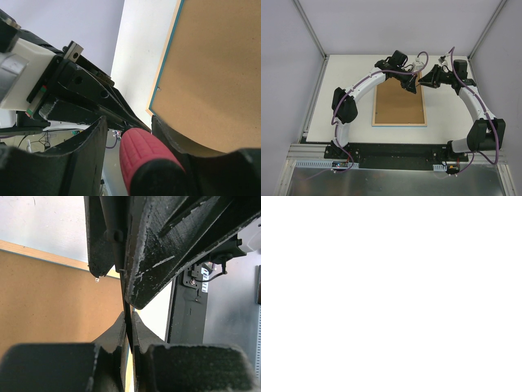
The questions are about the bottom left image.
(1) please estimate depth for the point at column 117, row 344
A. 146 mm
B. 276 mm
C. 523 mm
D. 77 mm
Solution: D. 77 mm
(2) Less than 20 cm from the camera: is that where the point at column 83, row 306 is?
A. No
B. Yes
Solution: A. No
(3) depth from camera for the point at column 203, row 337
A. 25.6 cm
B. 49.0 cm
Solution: B. 49.0 cm
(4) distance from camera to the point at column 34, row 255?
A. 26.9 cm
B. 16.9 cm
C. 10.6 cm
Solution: A. 26.9 cm
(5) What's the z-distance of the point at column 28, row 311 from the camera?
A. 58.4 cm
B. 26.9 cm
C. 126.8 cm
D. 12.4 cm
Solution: B. 26.9 cm
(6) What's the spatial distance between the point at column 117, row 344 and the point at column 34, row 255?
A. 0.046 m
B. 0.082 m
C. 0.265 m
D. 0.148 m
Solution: C. 0.265 m
